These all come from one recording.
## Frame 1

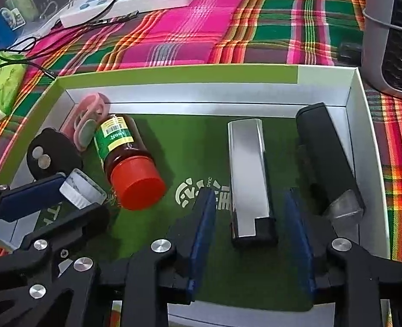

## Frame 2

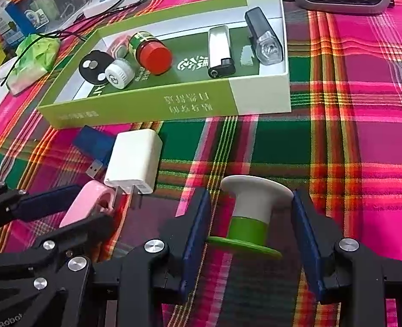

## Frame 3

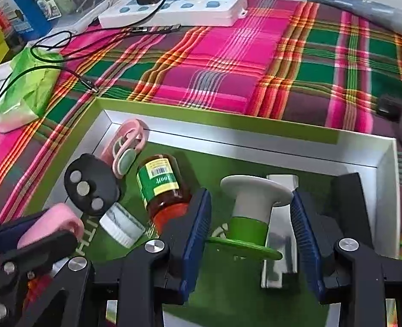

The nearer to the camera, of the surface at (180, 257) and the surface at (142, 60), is the surface at (180, 257).
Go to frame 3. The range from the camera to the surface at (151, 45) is 321 mm.
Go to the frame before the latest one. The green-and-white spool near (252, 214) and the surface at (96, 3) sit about 568 mm from each other.
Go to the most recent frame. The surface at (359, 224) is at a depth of 119 mm.
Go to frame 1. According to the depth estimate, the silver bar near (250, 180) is 137 mm from the camera.
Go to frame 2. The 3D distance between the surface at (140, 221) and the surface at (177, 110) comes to 84 mm.
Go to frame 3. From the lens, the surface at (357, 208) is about 124 mm away.
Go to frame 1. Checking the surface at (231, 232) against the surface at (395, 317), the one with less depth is the surface at (395, 317).
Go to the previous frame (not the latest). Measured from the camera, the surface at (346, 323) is 49 mm away.
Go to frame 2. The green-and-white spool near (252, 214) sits 106 mm from the camera.
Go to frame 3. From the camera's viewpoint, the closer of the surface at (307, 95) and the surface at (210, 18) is the surface at (307, 95).
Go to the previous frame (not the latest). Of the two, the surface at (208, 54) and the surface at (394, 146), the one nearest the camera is the surface at (394, 146).
